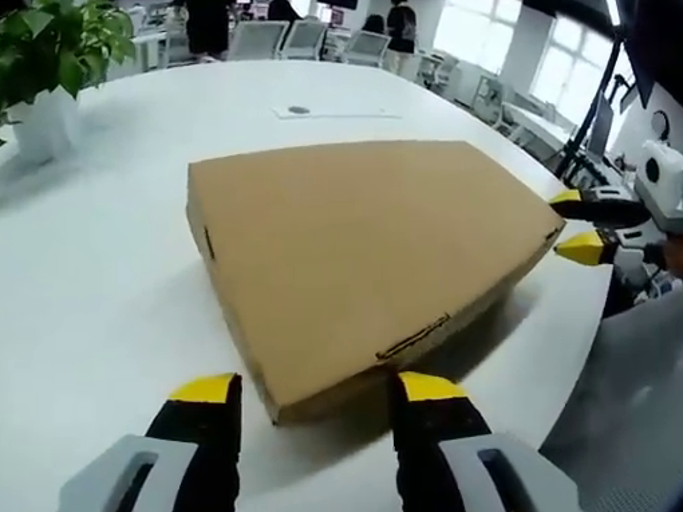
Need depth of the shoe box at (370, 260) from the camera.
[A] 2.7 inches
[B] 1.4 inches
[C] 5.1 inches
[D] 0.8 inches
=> [C]
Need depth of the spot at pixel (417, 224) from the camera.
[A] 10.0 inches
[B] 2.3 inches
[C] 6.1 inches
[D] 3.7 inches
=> [C]
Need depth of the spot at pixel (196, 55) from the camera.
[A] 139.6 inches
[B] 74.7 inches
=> [B]
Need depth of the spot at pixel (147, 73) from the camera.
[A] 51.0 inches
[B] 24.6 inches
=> [B]
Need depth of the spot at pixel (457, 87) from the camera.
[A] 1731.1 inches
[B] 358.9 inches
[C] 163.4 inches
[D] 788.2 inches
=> [C]
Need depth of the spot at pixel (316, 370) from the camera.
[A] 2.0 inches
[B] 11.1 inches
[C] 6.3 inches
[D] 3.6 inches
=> [D]
